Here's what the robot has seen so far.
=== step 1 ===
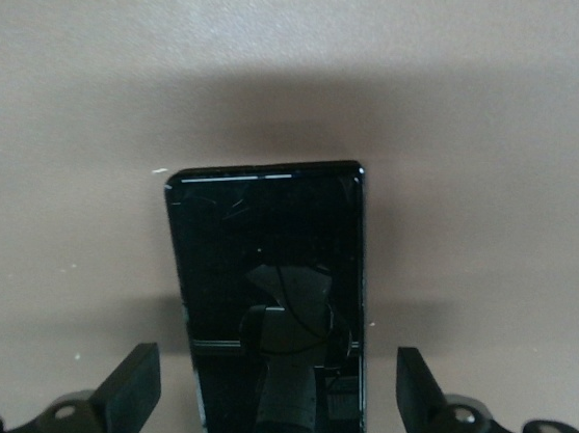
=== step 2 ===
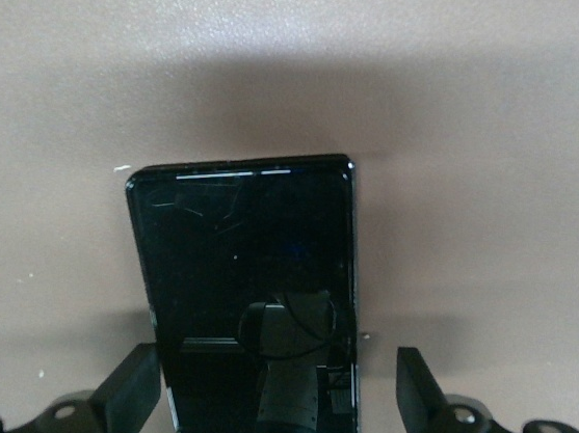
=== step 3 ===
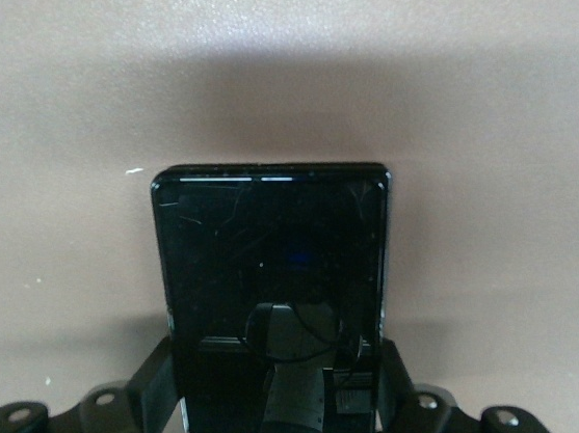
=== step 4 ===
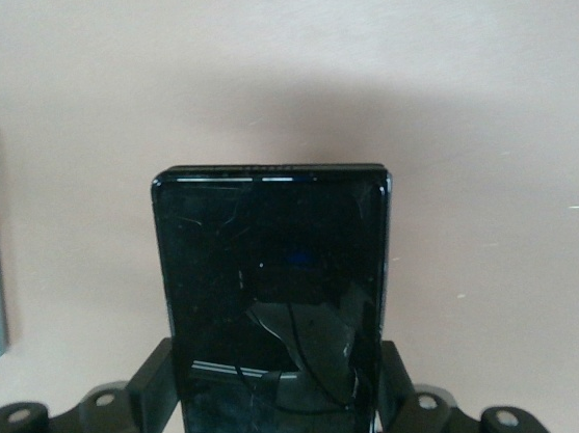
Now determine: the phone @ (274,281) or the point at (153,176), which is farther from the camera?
The point at (153,176).
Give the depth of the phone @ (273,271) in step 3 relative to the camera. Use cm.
12.4 centimeters.
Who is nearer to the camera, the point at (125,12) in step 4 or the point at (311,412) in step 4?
The point at (311,412) in step 4.
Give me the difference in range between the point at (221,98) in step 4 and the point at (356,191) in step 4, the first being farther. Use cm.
14.7 centimeters.
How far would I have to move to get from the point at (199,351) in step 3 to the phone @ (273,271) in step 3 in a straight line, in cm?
3.9 centimeters.
